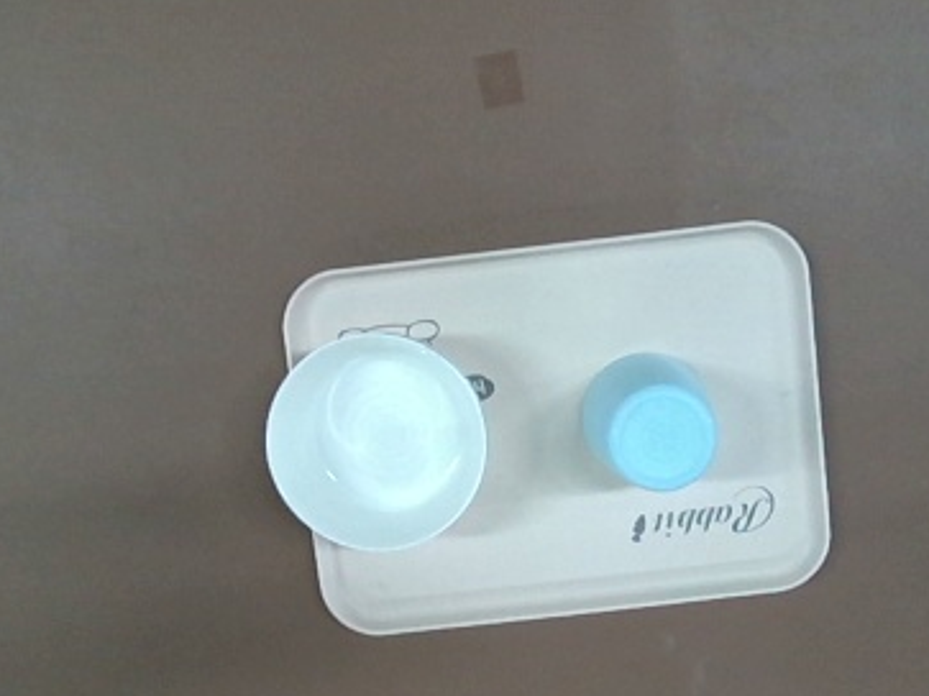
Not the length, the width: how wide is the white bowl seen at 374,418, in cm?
The real width of the white bowl seen at 374,418 is roughly 11.8 cm.
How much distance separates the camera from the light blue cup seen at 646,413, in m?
From the viewpoint of this photo, the light blue cup seen at 646,413 is 0.503 m away.
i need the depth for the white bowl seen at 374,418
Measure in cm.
The white bowl seen at 374,418 has a depth from the camera of 57.3 cm.
